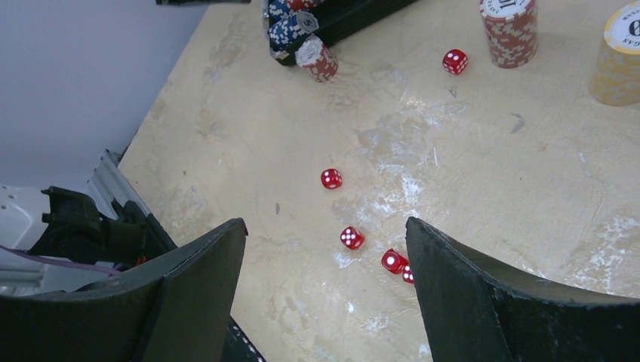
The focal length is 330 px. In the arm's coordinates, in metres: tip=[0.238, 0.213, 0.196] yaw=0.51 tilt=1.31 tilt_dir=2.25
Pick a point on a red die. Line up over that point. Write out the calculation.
Red die: at (456, 59)
Where the gripper would land: (431, 290)
Gap right in the picture ≈ 0.062 m
Gap up in the picture ≈ 0.208 m
Picture right, in the arm's axes = (cos(yaw), sin(yaw)) = (cos(0.51), sin(0.51)) = (0.873, 0.488)
Picture up, in the arm's axes = (-sin(yaw), cos(yaw)) = (-0.488, 0.873)
Move = gap right × picture right + gap up × picture up = 0.062 × (0.873, 0.488) + 0.208 × (-0.488, 0.873) = (-0.047, 0.212) m
Goal = tip + move = (0.238, 0.213) + (-0.047, 0.212) = (0.191, 0.425) m
Length of the move = √((-0.047)² + 0.212²) = 0.217 m
Lined up before moving (within 0.02 m)? 0.217 ≥ 0.02, so no
